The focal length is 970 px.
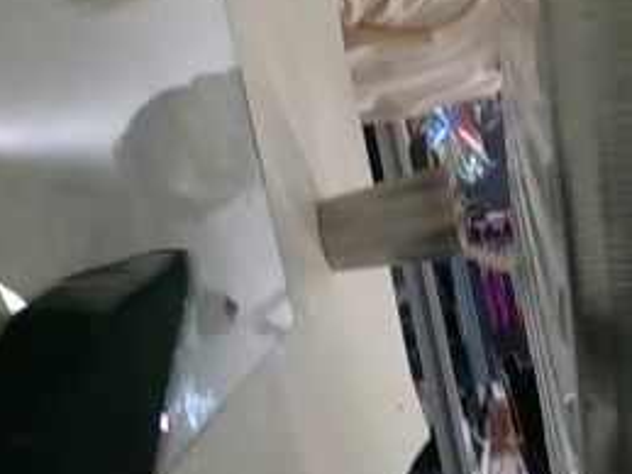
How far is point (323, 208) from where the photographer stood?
57.1 cm

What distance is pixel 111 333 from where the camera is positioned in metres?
0.082

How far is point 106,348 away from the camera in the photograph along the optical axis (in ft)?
0.263

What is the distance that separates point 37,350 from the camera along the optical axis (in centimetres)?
7.8

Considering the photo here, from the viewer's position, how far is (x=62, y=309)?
8.4cm
